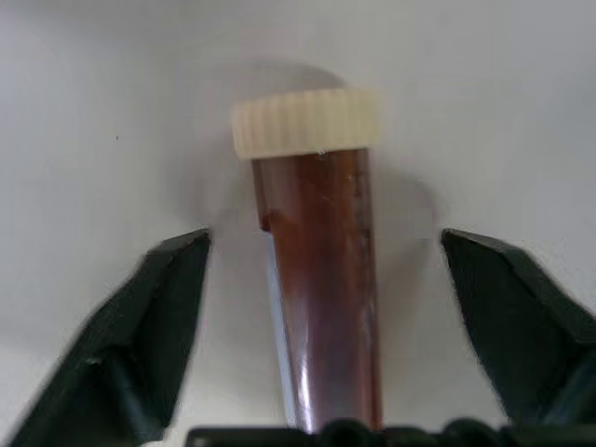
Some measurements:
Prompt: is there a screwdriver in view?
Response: No, none in view.

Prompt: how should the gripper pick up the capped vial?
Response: Close the fingers gently around its sides and avoid squeezing hard, since it may be fragile.

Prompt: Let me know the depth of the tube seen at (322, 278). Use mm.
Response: 85 mm

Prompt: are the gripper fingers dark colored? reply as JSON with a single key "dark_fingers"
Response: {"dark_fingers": true}

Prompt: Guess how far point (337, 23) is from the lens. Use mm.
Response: 92 mm

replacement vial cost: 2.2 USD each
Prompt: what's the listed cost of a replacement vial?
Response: A replacement vial is listed at 2.2 USD.

